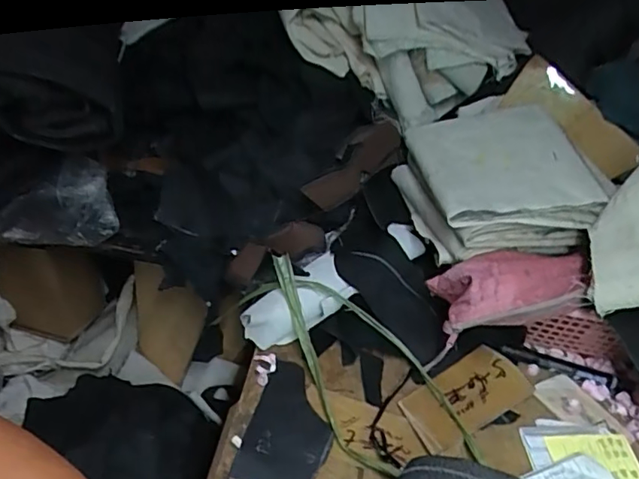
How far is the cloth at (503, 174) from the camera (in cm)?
65.8
